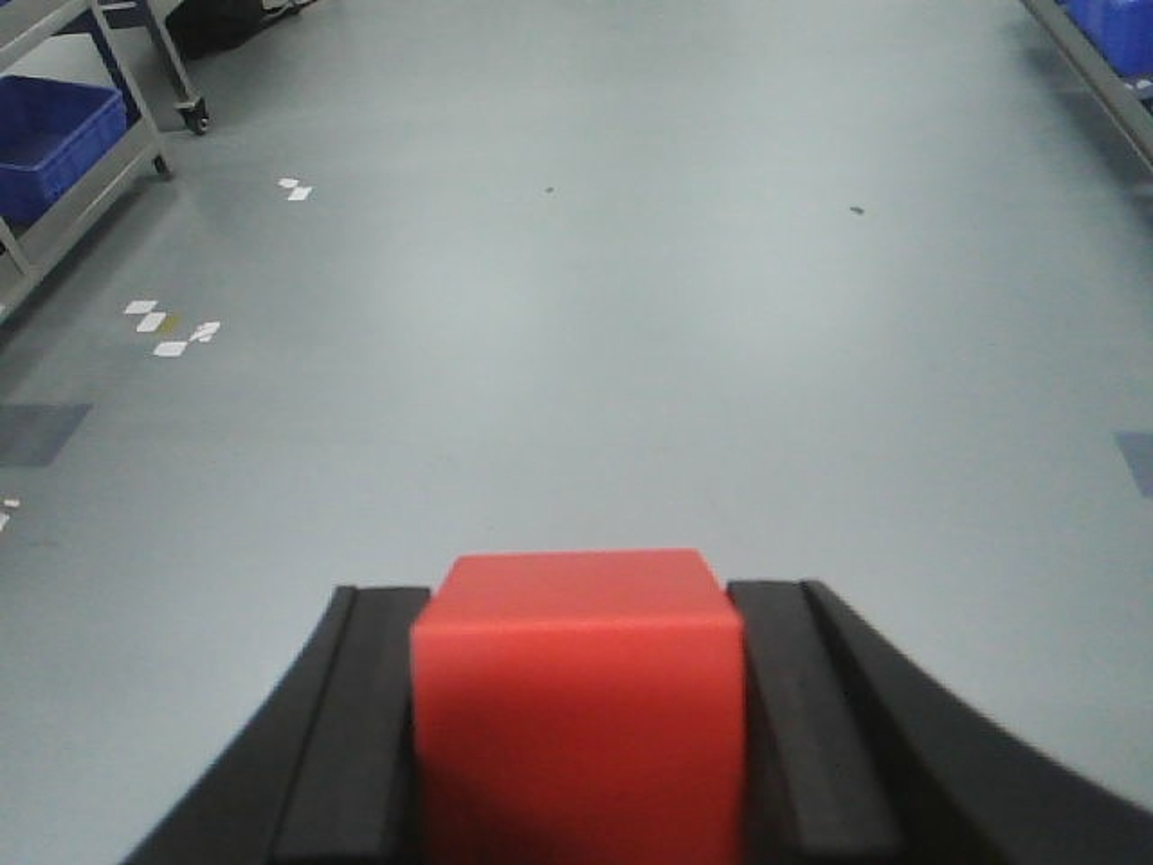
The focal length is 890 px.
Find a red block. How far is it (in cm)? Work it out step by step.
Position in the image: (579, 676)
Edge pixels: (415, 708), (743, 708)
Size in pixels = 743 − 415 = 328 px
Physical size ≈ 3.4 cm
Distance from the camera = focal length × physical size / size in pixels = 890 × 3.4 / 328 = 9.2 cm
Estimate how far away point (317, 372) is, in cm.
176.3
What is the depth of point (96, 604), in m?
1.407
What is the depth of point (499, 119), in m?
2.480
